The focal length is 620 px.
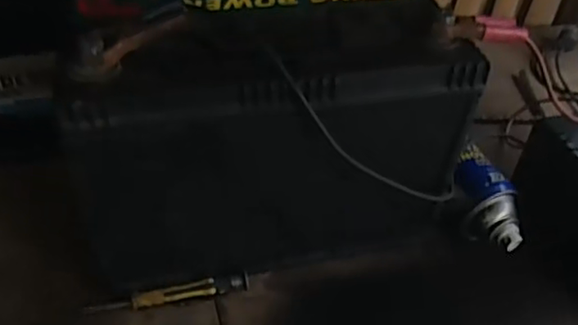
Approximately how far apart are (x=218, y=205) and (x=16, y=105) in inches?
9.17

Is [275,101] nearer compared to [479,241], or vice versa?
[275,101]

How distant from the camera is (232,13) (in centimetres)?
47.7

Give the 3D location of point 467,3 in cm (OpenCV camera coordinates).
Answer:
(25.1, -22.3, 87.9)

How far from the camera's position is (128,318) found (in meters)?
0.500

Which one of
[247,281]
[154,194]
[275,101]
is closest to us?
[275,101]

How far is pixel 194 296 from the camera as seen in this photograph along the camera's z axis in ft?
1.681

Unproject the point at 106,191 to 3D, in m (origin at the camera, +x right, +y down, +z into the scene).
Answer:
(-0.131, 0.021, 0.441)

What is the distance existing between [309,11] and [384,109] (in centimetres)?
10.0

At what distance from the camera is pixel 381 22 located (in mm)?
469

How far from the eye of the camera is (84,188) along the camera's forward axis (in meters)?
0.427

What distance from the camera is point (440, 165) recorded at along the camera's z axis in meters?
0.511

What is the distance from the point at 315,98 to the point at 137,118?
120mm

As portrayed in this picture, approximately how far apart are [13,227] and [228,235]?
0.202 m

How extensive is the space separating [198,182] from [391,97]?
16.1 cm

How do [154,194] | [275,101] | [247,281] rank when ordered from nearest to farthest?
[275,101]
[154,194]
[247,281]

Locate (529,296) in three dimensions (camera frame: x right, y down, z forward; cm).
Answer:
(21.2, 11.8, 54.6)

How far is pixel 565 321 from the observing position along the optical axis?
0.535 metres

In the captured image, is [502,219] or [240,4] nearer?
[240,4]

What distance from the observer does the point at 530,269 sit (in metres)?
0.560

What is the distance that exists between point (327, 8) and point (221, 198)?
0.172 meters

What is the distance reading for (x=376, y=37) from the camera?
1.505ft
